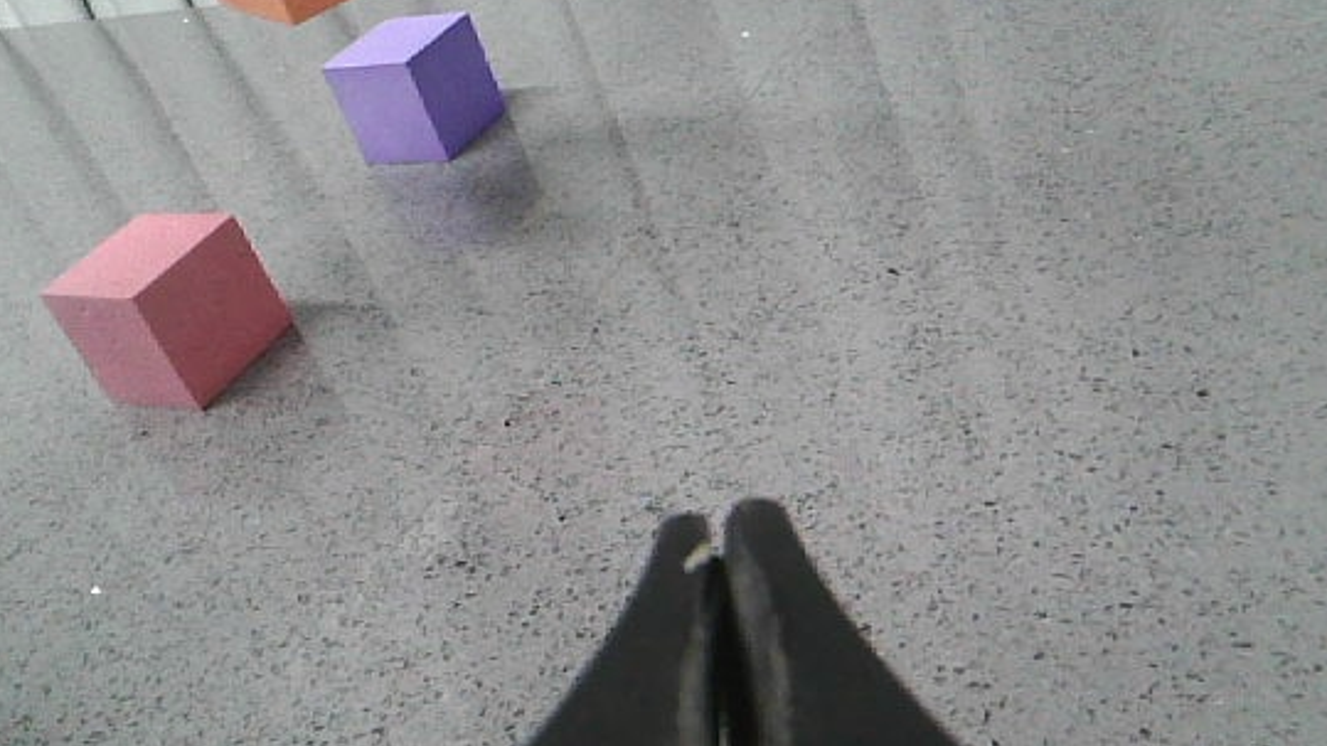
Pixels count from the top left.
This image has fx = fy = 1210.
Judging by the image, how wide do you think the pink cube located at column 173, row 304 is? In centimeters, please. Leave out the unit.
8
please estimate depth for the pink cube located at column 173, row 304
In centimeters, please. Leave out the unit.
48
